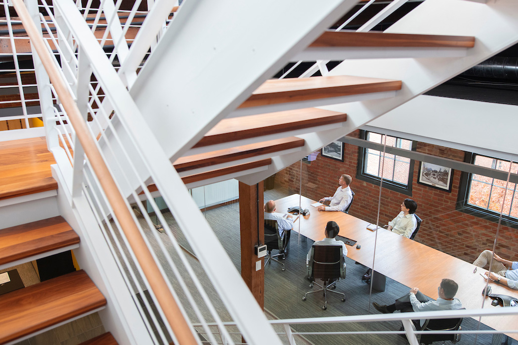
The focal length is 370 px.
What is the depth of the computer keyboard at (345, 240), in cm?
400.8
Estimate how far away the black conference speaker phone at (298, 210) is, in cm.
443.8
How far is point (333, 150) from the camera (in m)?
3.973
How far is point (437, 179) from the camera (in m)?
3.227
